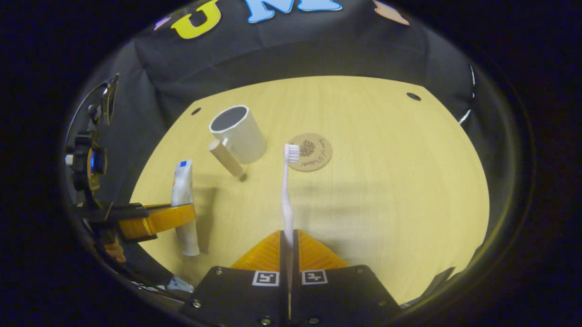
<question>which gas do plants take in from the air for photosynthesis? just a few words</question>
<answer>carbon dioxide</answer>
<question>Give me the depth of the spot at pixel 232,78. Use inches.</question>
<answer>In this image, the depth of the spot at pixel 232,78 is roughly 22.2 in.</answer>
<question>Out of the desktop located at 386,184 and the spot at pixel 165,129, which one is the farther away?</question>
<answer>Looking at the desktop located at 386,184 and the spot at pixel 165,129, the one further back is the spot at pixel 165,129.</answer>
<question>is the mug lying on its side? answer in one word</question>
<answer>no</answer>
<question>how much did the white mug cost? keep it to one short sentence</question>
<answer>i can't tell the mug's price from a photo.</answer>
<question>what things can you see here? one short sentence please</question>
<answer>there's a white mug, a toothbrush, a white tube, a round coaster, a wooden table, gripper parts and some colourful letters.</answer>
